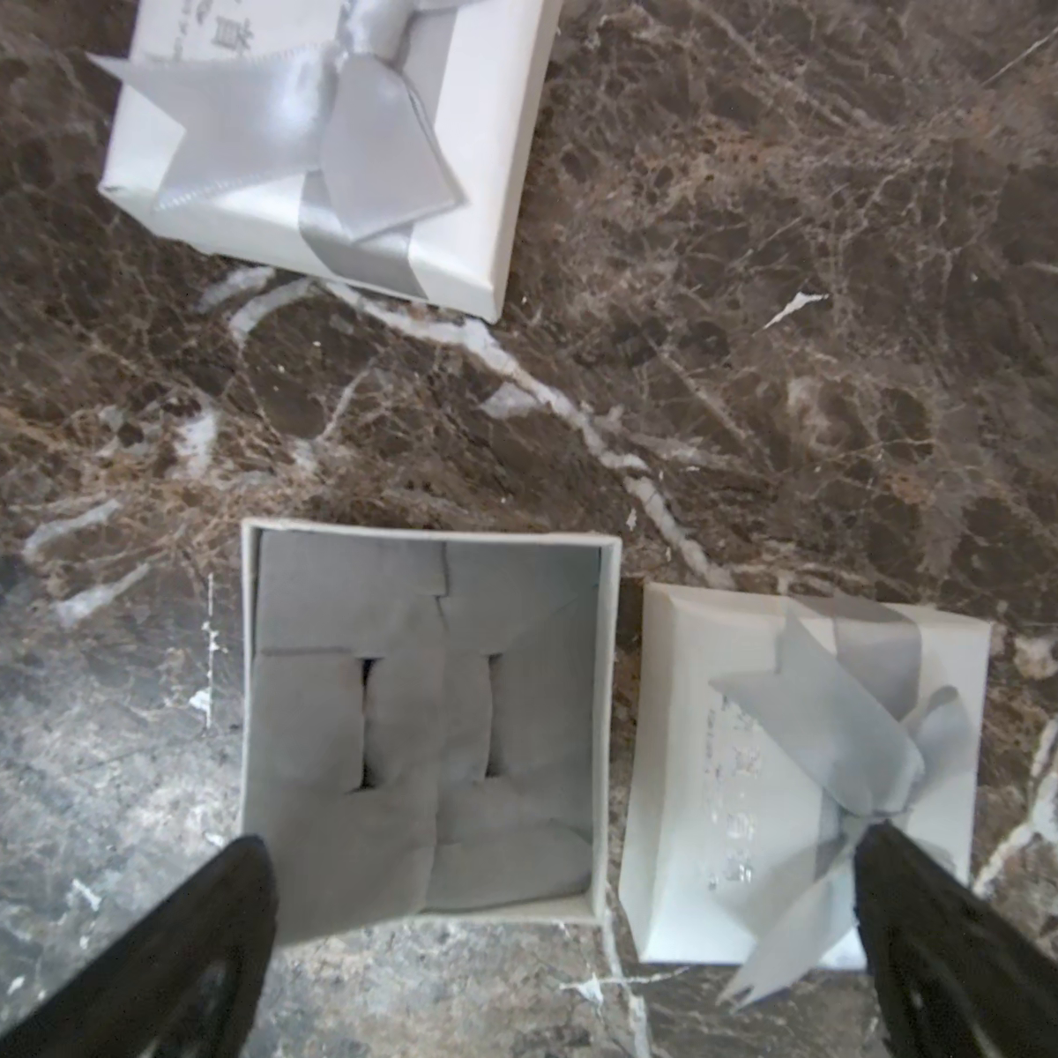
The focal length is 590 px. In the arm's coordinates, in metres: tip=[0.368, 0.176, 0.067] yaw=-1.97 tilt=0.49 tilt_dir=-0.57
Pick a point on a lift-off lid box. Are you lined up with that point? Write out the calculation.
Lift-off lid box: at (424, 725)
Going straight down, the gripper lands at: (552, 794)
Error right in the picture ≈ -0.025 m
Error up in the picture ≈ 0.016 m
Picture right, in the arm's axes = (cos(yaw), sin(yaw)) = (cos(-1.97), sin(-1.97)) = (-0.389, -0.921)
Picture up, in the arm's axes = (-sin(yaw), cos(yaw)) = (0.921, -0.389)
Move = error right × picture right + error up × picture up = -0.025 × (-0.389, -0.921) + 0.016 × (0.921, -0.389) = (0.024, 0.017) m
Goal = tip + move = (0.368, 0.176) + (0.024, 0.017) = (0.392, 0.193) m
Distance to move = √(0.024² + 0.017²) = 0.029 m
Lined up (within 0.02 m)? 0.029 ≥ 0.02, so no
